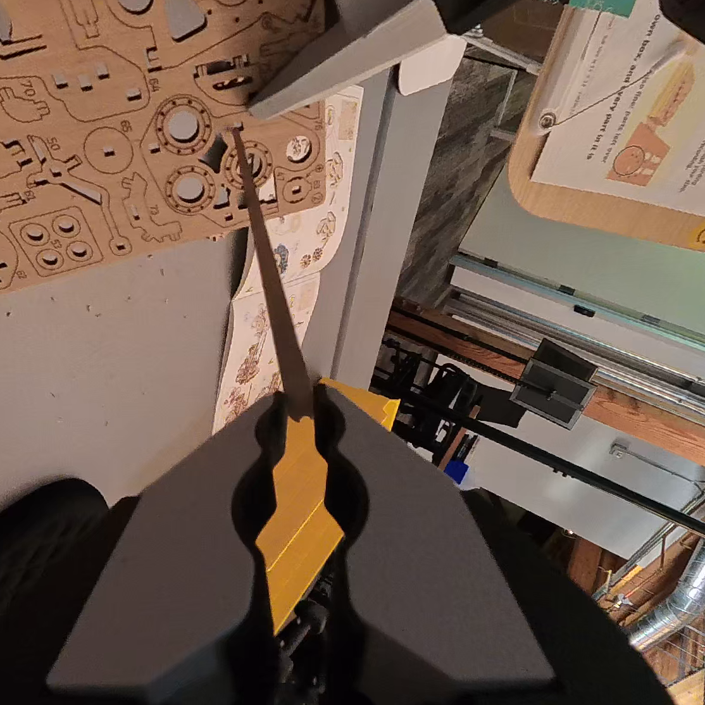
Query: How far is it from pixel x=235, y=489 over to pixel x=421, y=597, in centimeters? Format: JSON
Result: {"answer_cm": 4.0}
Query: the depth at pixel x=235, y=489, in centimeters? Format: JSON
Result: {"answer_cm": 9.2}
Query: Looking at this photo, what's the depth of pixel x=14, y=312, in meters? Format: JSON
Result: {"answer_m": 0.231}
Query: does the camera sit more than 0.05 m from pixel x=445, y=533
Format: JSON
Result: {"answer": true}
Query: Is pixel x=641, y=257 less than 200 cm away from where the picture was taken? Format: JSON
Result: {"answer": false}
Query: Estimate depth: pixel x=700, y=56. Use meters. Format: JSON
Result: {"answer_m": 0.435}
